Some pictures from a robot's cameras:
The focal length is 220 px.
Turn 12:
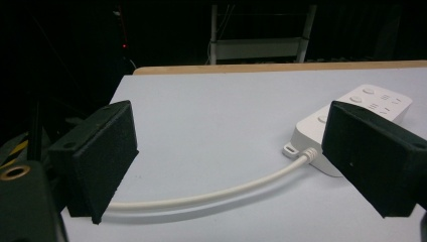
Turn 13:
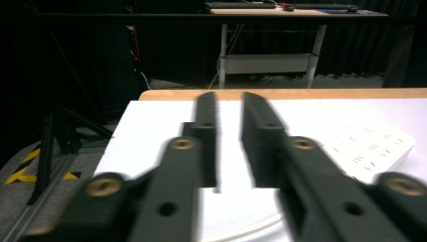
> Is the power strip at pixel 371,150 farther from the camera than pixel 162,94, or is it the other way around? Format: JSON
{"result": "pixel 162,94"}
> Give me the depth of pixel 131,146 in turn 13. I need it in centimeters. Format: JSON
{"result_cm": 33.5}
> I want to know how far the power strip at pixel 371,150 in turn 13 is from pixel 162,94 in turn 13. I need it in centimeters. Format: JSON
{"result_cm": 43.4}
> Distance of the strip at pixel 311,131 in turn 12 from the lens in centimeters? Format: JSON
{"result_cm": 24.7}
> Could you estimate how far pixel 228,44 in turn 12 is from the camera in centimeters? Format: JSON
{"result_cm": 185.3}
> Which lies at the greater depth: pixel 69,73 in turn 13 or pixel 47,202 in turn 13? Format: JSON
{"result": "pixel 69,73 in turn 13"}
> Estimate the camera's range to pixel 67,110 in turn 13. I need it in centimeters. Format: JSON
{"result_cm": 126.1}
